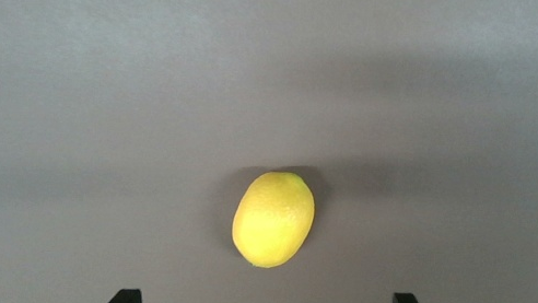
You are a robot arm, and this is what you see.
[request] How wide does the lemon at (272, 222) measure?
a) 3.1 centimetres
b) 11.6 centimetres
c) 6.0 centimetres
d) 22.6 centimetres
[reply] c) 6.0 centimetres
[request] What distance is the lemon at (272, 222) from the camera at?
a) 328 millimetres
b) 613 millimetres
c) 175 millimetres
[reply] a) 328 millimetres
